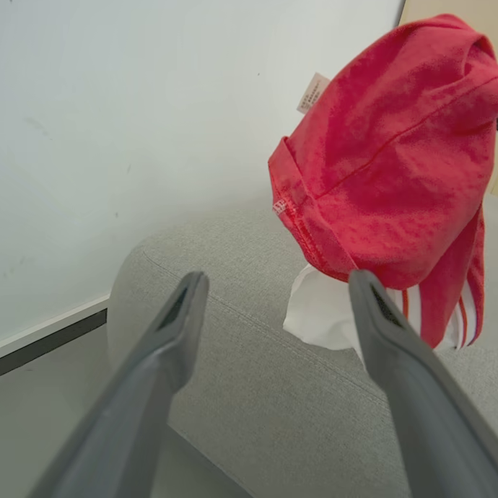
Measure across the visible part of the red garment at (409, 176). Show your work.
True size ≈ 12.2 cm
Opposite edges: (269, 158), (486, 186)
Size in the image = sqrt((486 - 269)^2 + (186 - 158)^2) = 219 px
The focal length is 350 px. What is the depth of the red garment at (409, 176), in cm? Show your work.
Distance from the camera = focal length * true size / size in the image = 350 * 12.2 / 219 = 19.5 cm
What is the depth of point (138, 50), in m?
0.616
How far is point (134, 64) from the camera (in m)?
0.619
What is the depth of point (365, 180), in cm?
19.8
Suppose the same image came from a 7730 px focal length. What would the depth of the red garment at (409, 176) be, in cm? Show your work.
Distance from the camera = focal length * true size / size in the image = 7730 * 12.2 / 219 = 430.6 cm
